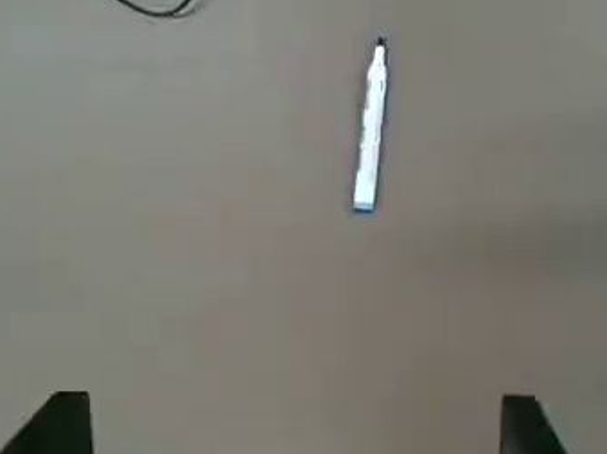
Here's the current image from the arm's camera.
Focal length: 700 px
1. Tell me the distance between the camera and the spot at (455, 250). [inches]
22.1
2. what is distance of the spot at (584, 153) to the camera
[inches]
21.2
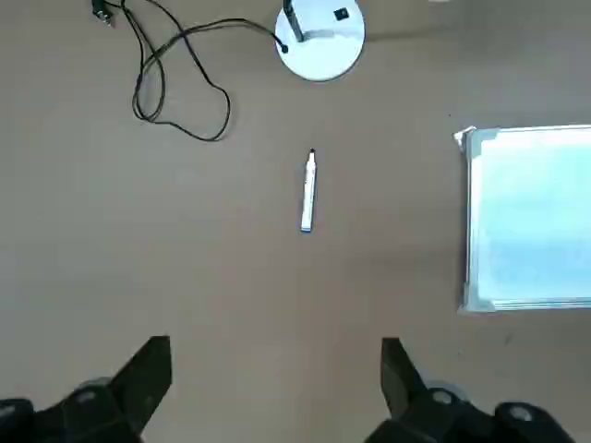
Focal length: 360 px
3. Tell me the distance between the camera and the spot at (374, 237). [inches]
23.6
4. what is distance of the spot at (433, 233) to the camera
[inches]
23.4
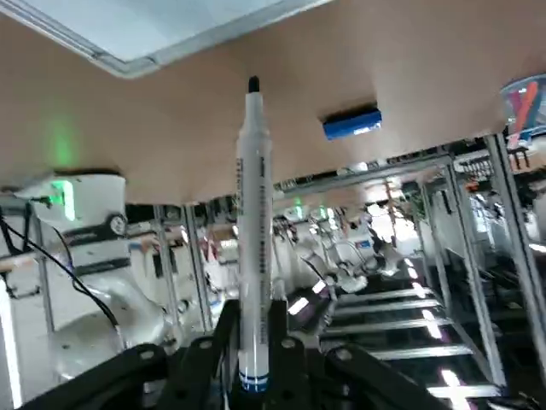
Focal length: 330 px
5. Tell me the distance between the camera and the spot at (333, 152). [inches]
37.8
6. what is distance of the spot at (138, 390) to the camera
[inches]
3.9
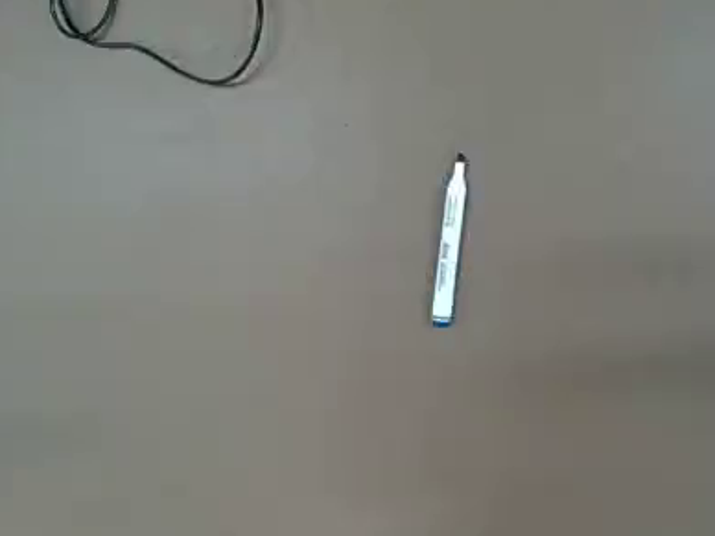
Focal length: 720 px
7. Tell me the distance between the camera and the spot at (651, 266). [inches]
22.1
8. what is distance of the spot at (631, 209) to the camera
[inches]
22.0
